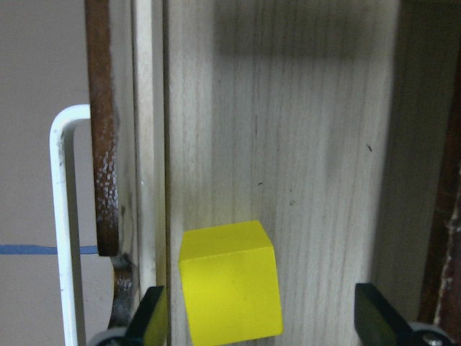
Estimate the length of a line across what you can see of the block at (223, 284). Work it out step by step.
Physical size: about 4.6 cm
Edges: (183, 290), (276, 277)
Size in pixels = sqrt((276 - 183)^2 + (290 - 277)^2) = 94 px
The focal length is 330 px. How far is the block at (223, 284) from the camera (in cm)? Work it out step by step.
Depth = focal length * physical size / size in pixels = 330 * 4.6 / 94 = 16.1 cm
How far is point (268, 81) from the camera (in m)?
0.20
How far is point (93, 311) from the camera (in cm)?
34.5
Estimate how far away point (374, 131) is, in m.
0.21
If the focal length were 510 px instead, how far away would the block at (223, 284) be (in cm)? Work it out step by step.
Depth = focal length * physical size / size in pixels = 510 * 4.6 / 94 = 25.0 cm
